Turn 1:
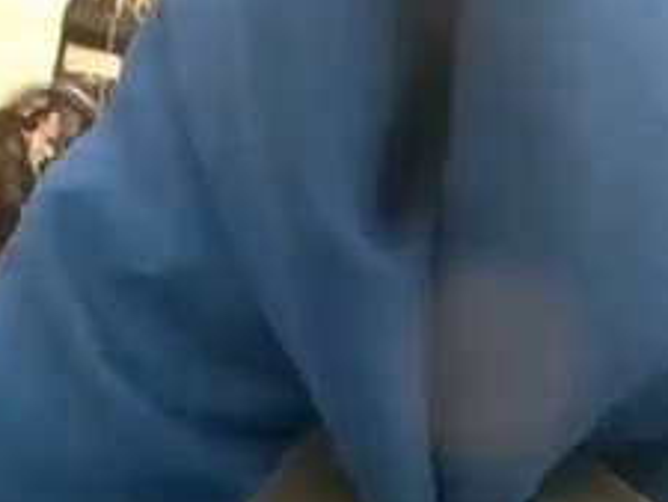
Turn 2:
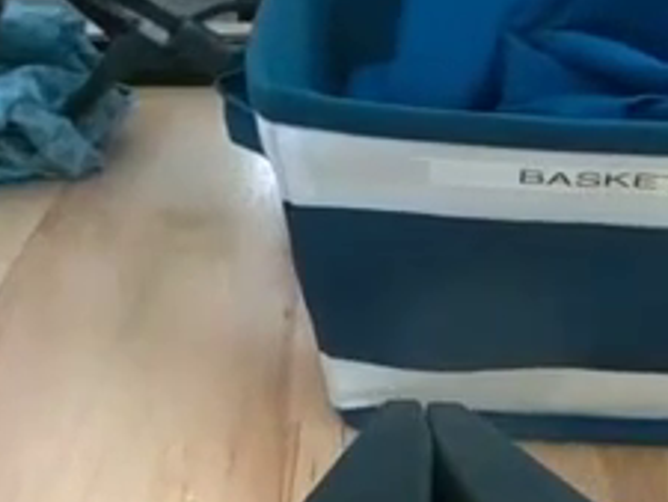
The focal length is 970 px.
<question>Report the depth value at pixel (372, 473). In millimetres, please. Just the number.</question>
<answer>84</answer>
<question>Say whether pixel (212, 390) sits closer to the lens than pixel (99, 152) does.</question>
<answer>yes</answer>
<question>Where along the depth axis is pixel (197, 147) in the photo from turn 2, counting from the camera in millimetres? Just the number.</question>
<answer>602</answer>
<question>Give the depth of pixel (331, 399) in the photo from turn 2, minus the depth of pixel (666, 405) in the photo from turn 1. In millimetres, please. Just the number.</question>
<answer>256</answer>
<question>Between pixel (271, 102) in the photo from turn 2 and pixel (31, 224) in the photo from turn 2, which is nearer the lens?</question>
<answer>pixel (271, 102) in the photo from turn 2</answer>
